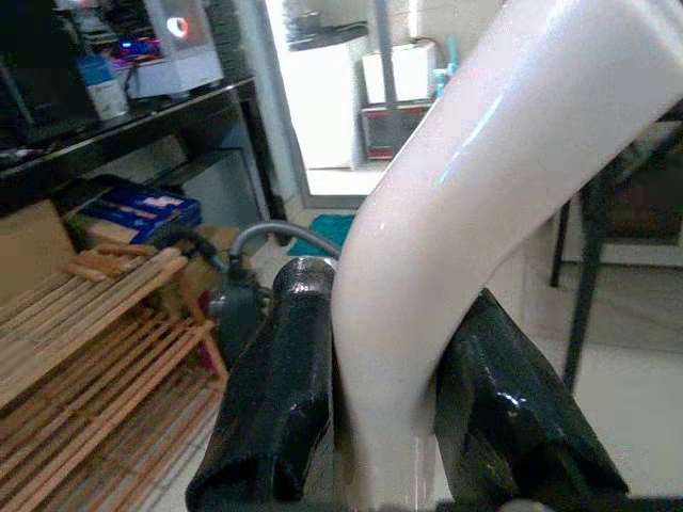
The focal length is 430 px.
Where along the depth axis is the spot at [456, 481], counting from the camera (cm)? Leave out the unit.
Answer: 6.8
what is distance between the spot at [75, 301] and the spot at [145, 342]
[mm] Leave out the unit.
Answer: 183
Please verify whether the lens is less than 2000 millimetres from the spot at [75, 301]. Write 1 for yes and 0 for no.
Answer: 1
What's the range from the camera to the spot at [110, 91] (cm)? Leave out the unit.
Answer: 105.4
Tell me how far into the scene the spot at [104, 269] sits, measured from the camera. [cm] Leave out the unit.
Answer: 82.5
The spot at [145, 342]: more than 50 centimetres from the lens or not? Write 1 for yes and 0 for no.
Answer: 1
